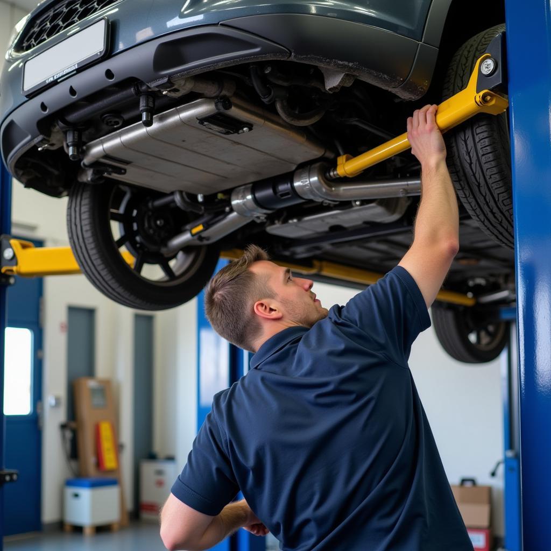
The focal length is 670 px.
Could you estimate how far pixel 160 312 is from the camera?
32.7 ft

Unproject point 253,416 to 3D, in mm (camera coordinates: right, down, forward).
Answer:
(-44, 285, 1360)

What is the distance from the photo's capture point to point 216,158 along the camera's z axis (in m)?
2.13

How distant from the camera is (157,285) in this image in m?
2.72

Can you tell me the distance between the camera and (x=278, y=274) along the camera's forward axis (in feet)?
5.31

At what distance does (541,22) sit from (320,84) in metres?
0.56

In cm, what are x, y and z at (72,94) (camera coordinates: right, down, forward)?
(-56, -50, 185)

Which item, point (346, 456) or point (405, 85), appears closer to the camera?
point (346, 456)

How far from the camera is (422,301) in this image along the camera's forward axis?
4.43ft

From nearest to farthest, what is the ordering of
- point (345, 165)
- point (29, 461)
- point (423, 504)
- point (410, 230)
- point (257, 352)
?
point (423, 504) → point (257, 352) → point (345, 165) → point (410, 230) → point (29, 461)

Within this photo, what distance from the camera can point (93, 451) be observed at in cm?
831

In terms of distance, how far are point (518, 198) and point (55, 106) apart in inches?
50.9

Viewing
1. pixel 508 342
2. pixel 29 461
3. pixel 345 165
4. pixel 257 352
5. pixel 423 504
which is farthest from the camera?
pixel 29 461

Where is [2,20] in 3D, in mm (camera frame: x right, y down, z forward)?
(-3033, -2841, 7512)

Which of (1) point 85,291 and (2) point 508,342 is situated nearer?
(2) point 508,342

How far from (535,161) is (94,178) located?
1516 millimetres

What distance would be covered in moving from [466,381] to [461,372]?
0.11 m

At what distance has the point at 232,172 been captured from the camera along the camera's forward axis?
7.47 ft

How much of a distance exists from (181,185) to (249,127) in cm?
61

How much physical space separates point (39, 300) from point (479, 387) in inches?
203

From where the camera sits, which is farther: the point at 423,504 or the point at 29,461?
the point at 29,461

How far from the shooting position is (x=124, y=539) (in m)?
7.58

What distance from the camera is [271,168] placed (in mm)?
2223
